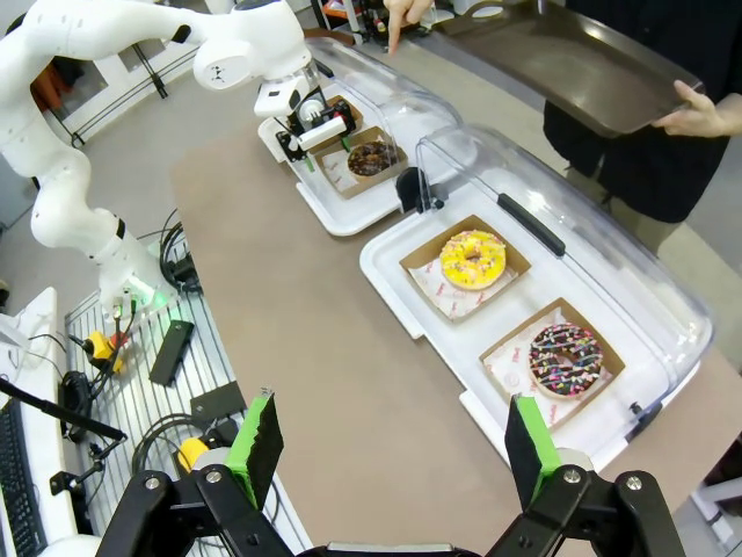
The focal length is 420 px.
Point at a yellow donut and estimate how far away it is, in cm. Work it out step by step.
Pixel: (472, 258)
Endpoints: (441, 259), (504, 259)
Span in the image = 504 - 441 = 63 px
Actual span ≈ 9.1 cm
Depth = focal length · actual span / span in the image = 420 · 9.1 / 63 = 60.7 cm
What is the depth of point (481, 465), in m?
0.467
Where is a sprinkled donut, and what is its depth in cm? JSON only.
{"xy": [565, 356], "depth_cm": 47.0}
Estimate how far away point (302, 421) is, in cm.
54.8
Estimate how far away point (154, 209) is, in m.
2.285
